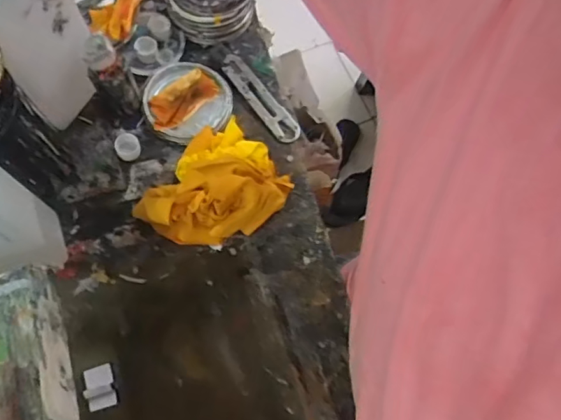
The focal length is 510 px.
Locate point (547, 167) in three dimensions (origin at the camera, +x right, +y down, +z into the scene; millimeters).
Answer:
(120, -19, 229)

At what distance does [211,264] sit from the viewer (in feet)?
1.833

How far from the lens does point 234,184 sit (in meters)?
0.515

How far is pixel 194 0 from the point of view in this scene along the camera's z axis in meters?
0.618

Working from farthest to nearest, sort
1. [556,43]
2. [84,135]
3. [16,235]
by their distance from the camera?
[84,135] → [16,235] → [556,43]

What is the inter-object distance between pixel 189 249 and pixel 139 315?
0.085m

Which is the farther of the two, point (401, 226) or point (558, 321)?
point (401, 226)

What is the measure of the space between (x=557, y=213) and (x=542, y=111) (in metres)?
0.046

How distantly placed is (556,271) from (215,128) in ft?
1.422

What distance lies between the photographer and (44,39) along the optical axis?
48.8 centimetres

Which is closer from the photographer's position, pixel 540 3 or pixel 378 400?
pixel 540 3

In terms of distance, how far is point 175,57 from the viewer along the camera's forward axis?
629mm

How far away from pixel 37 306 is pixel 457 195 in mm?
311

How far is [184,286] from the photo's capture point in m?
0.549

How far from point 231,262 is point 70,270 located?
17.2 cm

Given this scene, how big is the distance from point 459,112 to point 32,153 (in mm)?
396

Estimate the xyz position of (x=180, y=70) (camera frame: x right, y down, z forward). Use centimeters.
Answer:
(-12.1, -17.0, 62.1)

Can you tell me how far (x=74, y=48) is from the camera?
20.41 inches

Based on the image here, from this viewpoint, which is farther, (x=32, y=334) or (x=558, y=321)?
(x=32, y=334)

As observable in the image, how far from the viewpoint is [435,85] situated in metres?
0.275

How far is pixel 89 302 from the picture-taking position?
536 mm

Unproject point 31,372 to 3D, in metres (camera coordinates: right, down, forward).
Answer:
(-0.178, 0.117, 0.367)

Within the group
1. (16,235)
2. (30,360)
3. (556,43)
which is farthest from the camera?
(16,235)
